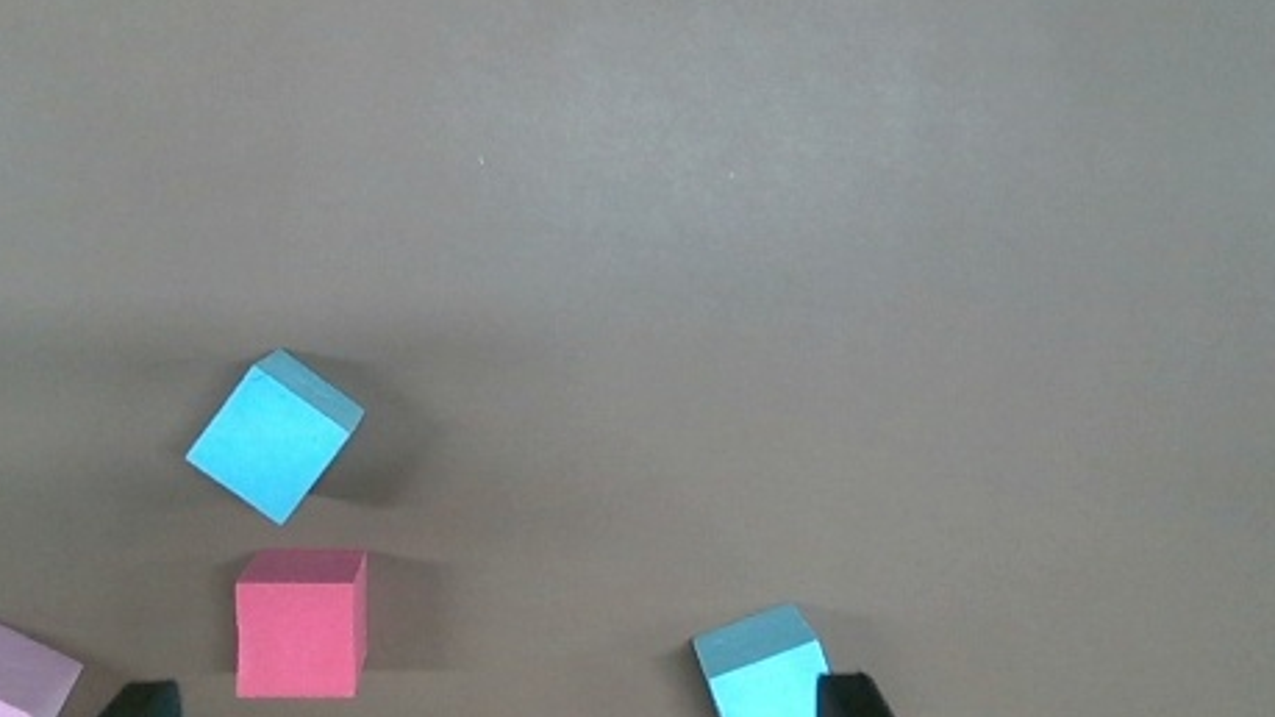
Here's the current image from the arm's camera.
(1) Does a 29 mm opening suffice to grasp the cyan cube @ (284,421) across its width?
Solution: No
(2) how wide is the pink block @ (298,598), more than 89 mm?
Solution: No
